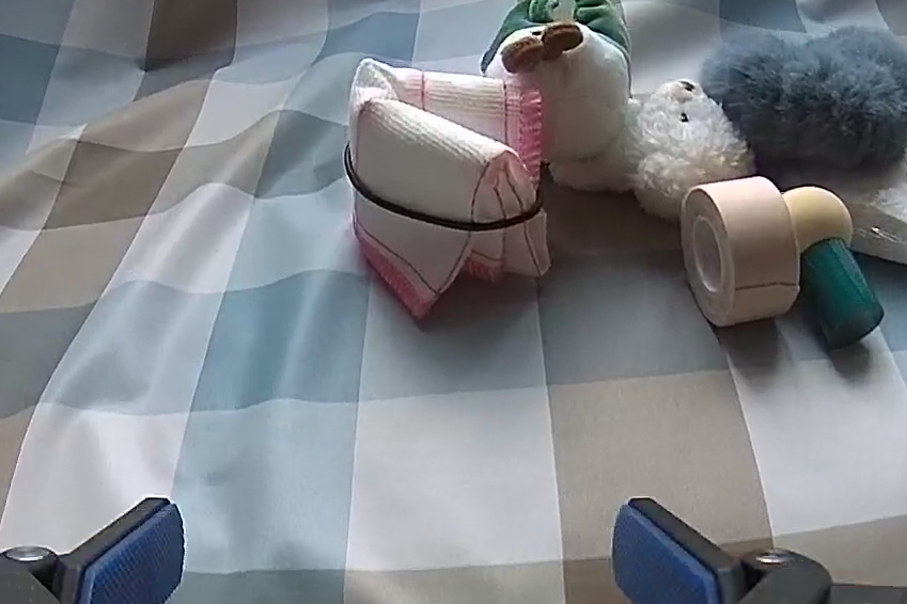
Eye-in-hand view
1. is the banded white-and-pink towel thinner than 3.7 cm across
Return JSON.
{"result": false}
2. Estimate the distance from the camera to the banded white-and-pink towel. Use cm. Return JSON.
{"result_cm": 24.5}
